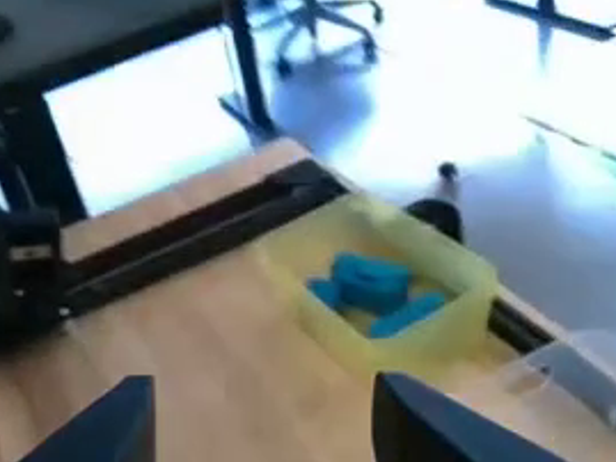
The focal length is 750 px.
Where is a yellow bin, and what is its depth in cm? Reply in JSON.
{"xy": [362, 227], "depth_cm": 74.9}
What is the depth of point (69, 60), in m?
1.05
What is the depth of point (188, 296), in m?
0.76
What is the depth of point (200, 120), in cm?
291.6
